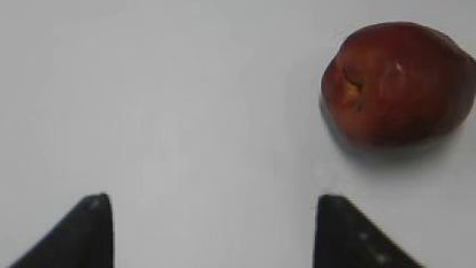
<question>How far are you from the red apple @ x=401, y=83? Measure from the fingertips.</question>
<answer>around 20.5 cm</answer>
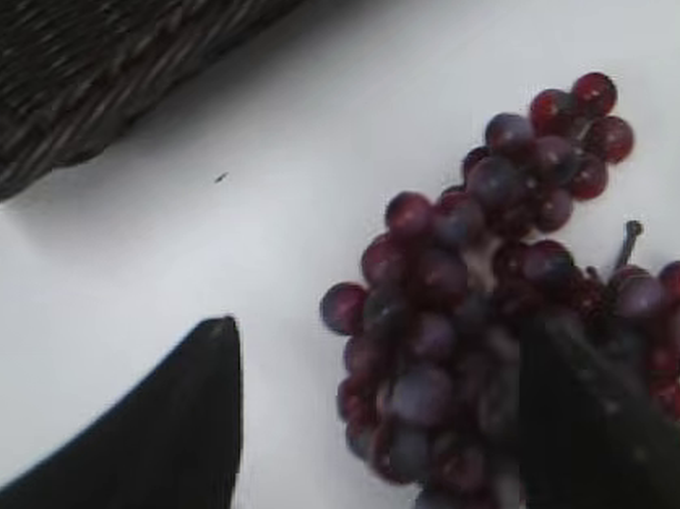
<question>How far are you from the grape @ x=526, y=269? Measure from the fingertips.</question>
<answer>around 17.2 cm</answer>
